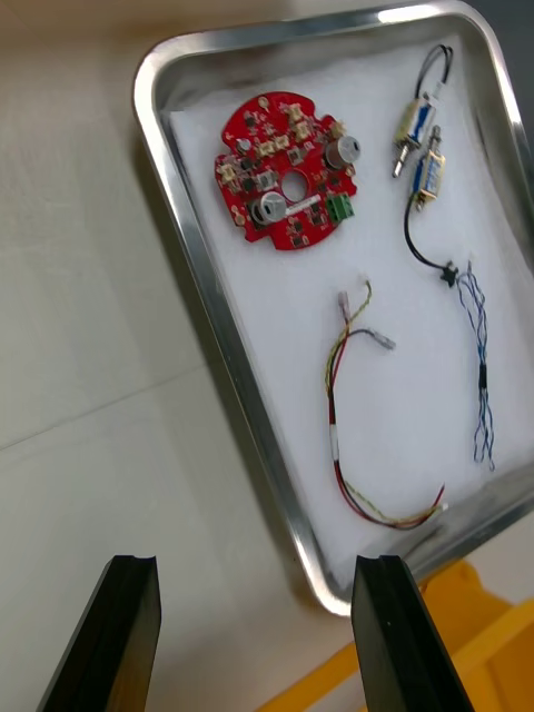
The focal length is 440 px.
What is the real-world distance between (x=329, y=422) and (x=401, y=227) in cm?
14.2

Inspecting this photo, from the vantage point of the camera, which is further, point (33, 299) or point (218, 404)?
point (218, 404)

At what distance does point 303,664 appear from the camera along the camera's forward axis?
0.282 metres

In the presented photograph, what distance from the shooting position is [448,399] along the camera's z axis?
1.034 feet

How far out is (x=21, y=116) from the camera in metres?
0.225

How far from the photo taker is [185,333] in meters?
0.254

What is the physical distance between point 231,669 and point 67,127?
1.068ft

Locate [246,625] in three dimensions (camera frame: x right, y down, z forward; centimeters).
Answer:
(-0.7, 16.6, 26.8)

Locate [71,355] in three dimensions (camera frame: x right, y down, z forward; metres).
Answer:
(-0.097, 0.000, 0.230)

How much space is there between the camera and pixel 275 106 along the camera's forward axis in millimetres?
262

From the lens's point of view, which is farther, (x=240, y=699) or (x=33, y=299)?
(x=240, y=699)

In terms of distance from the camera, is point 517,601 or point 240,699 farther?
point 517,601

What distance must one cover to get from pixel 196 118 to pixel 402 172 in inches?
5.63

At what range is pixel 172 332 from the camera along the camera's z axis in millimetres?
252

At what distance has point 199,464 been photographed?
0.842ft

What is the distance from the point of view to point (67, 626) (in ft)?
0.759

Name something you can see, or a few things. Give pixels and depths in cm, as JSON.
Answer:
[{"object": "red circuit board", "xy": [286, 174], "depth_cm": 26.3}]

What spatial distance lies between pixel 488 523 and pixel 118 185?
32.0 centimetres
